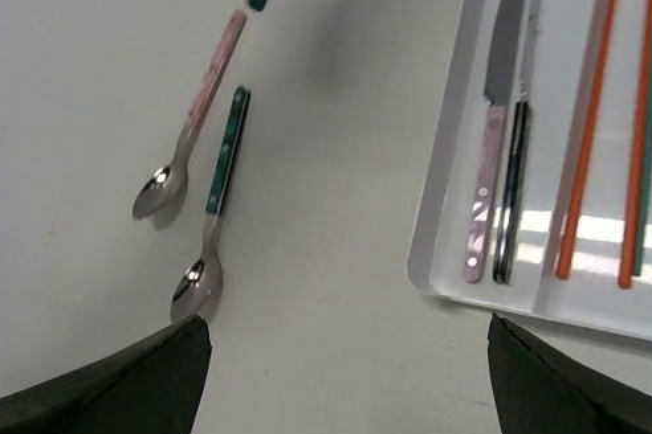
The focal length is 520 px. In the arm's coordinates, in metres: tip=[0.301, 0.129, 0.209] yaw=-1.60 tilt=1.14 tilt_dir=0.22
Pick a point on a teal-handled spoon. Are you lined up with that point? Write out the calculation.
Teal-handled spoon: at (200, 282)
Going straight down, the gripper lands at: (509, 351)
Error right in the picture: about -0.245 m
Error up in the picture: about 0.058 m
Picture right, in the arm's axes = (cos(yaw), sin(yaw)) = (cos(-1.60), sin(-1.60)) = (-0.029, -1.000)
Picture up, in the arm's axes = (-sin(yaw), cos(yaw)) = (1.000, -0.029)
Move = error right * picture right + error up * picture up = -0.245 * (-0.029, -1.000) + 0.058 * (1.000, -0.029) = (0.065, 0.243) m
New position = tip + move = (0.301, 0.129) + (0.065, 0.243) = (0.366, 0.372) m
Length of the move = sqrt(0.065^2 + 0.243^2) = 0.252 m
Lined up (within 0.02 m)? 0.252 >= 0.02, so no
